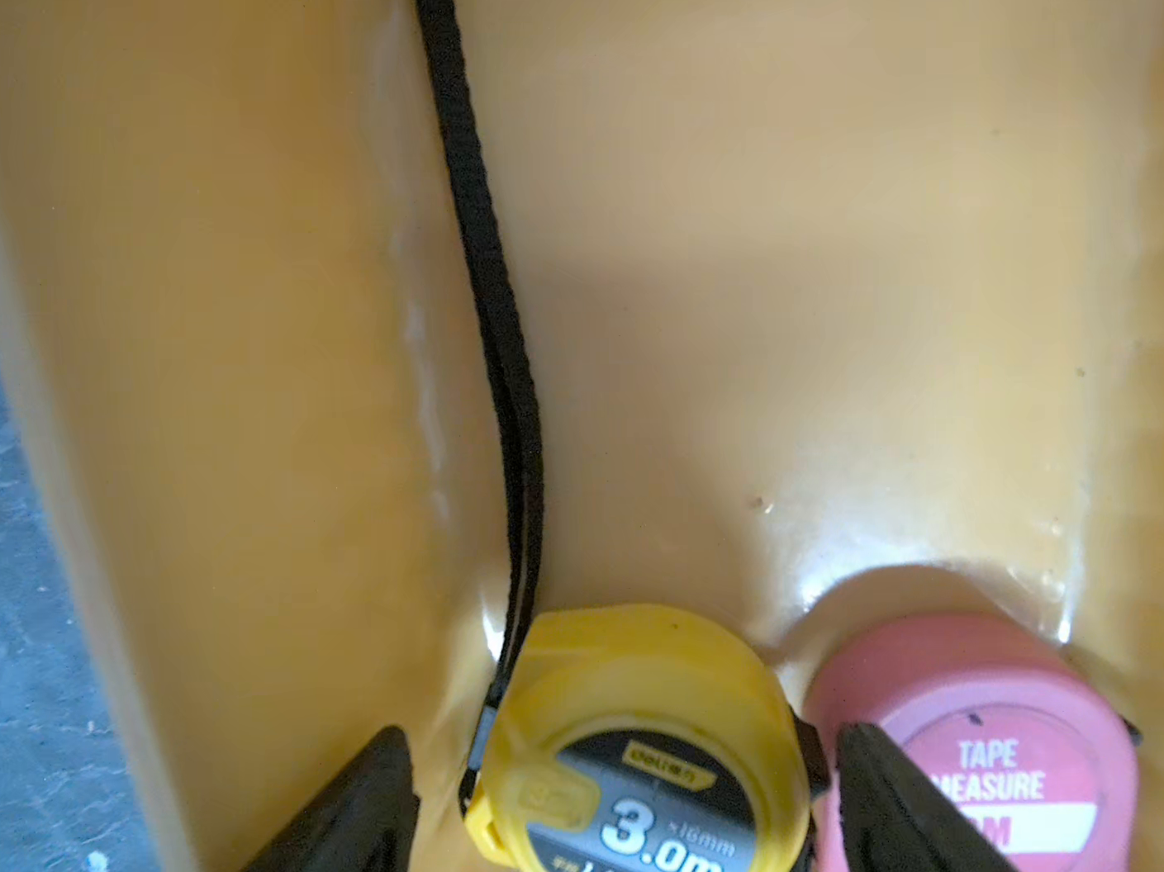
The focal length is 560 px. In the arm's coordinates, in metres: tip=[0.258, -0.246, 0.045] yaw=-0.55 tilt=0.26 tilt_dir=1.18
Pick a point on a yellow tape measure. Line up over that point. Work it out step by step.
Yellow tape measure: at (644, 774)
Spot straight below the gripper: (617, 762)
Error right in the image ≈ 0.005 m
Error up in the image ≈ -0.002 m
Image right, in the arm's axes = (cos(yaw), sin(yaw)) = (cos(-0.55), sin(-0.55)) = (0.853, -0.523)
Image up, in the arm's axes = (-sin(yaw), cos(yaw)) = (0.523, 0.853)
Move = error right · image right + error up · image up = 0.005 · (0.853, -0.523) + (-0.002) · (0.523, 0.853) = (0.003, -0.004) m
Goal = tip + move = (0.258, -0.246) + (0.003, -0.004) = (0.261, -0.250) m
Length of the move = √(0.003² + (-0.004)²) = 0.005 m
Lined up already (within 0.02 m)? 0.005 < 0.02, so yes
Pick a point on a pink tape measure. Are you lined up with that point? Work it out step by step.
Pink tape measure: at (1004, 766)
Spot straight below the gripper: (617, 762)
Error right in the image ≈ 0.070 m
Error up in the image ≈ -0.004 m
Image right, in the arm's axes = (cos(yaw), sin(yaw)) = (cos(-0.55), sin(-0.55)) = (0.853, -0.523)
Image up, in the arm's axes = (-sin(yaw), cos(yaw)) = (0.523, 0.853)
Move = error right · image right + error up · image up = 0.070 · (0.853, -0.523) + (-0.004) · (0.523, 0.853) = (0.058, -0.040) m
Goal = tip + move = (0.258, -0.246) + (0.058, -0.040) = (0.316, -0.286) m
Length of the move = √(0.058² + (-0.040)²) = 0.070 m
Lined up (within 0.02 m)? 0.070 ≥ 0.02, so no
